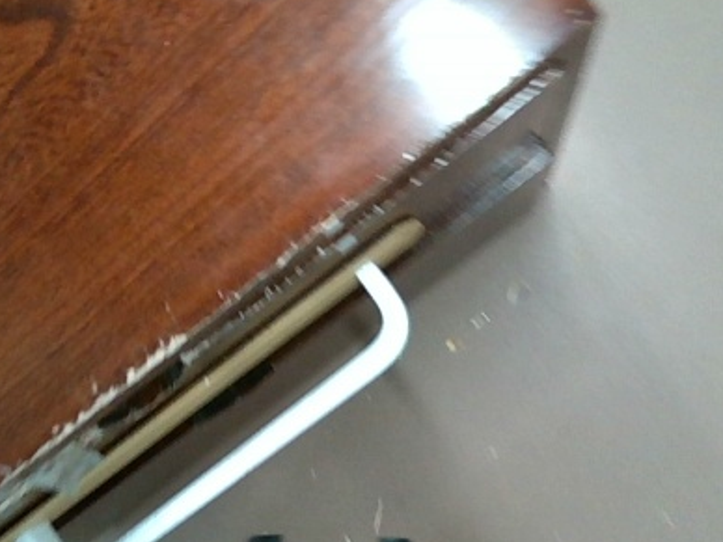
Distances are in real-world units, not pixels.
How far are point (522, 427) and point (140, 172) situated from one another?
0.256 m

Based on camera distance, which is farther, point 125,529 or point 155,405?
point 125,529

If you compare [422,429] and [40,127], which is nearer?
[40,127]

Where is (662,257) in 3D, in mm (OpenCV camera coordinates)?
(158, -7, 376)

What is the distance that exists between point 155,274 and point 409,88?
0.085 metres

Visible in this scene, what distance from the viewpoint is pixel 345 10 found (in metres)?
0.197

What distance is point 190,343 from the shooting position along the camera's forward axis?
202 mm

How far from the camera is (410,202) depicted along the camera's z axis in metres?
0.212

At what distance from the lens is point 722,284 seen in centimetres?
37.0

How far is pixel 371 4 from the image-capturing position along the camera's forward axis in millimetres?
196

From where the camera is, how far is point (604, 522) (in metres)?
0.368

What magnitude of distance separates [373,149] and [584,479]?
0.256 metres

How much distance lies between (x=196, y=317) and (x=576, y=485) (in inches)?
10.12

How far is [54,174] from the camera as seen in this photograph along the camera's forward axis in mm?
208

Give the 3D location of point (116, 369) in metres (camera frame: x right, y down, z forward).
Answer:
(-0.068, 0.028, 0.200)

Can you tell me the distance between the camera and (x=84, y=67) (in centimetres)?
21.0

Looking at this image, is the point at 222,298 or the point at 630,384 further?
the point at 630,384

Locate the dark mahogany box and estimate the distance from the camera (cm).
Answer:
[86,94], 20.9 cm
